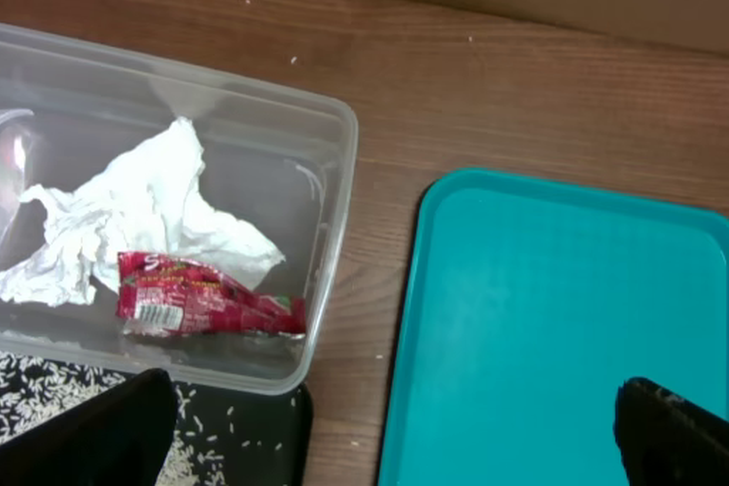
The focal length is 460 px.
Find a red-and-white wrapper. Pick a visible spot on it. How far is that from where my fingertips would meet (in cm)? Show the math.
Where the fingertips would meet: at (393, 395), depth ≈ 9.5 cm
Red-and-white wrapper: at (179, 299), depth ≈ 32.7 cm
Ahead = object depth − fingertip depth = 32.7 − 9.5 = 23.2 cm
Right of the fingertips ≈ -15.4 cm
Down from the fingertips ≈ 1.4 cm
Total distance = √(ahead² + right² + down²) = √(23.2² + (-15.4)² + 1.4²) = 27.9 cm
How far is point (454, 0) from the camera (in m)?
0.426
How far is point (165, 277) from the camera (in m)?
0.324
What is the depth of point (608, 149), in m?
0.425
